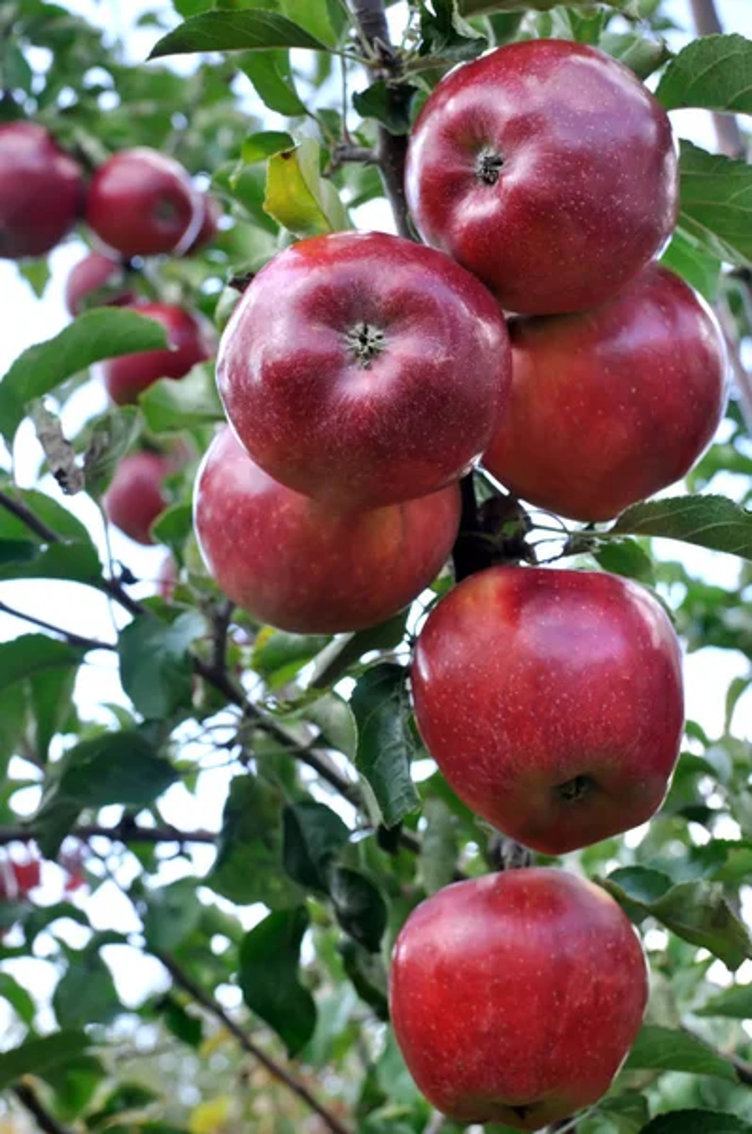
### The red apple seen at x=365, y=369 less wide than 0.2 m?
A) No B) Yes
B

### How long is the apple cluster seen at x=384, y=516?
A) 0.306 m B) 0.483 m
A

### How wide does the apple cluster seen at x=384, y=516 measure?
A) 0.078 m B) 0.270 m C) 0.146 m
C

### Find the true width of the yellowing leaf seen at x=303, y=193.
A) 0.003 m B) 0.026 m C) 0.007 m D) 0.013 m
B

